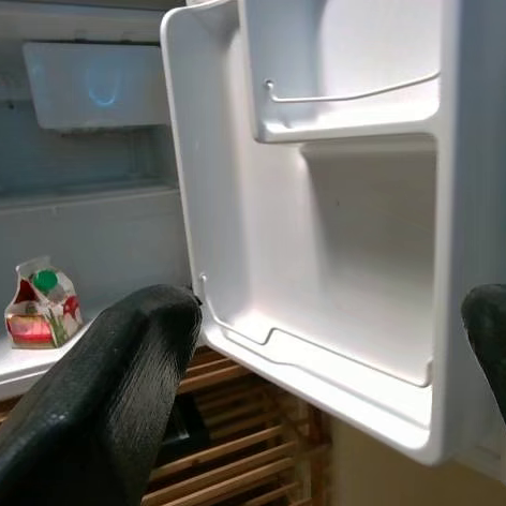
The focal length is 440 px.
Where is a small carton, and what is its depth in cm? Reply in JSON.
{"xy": [43, 318], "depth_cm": 57.1}
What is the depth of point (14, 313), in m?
0.57
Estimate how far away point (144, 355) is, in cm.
7.2
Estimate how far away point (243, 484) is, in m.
0.69
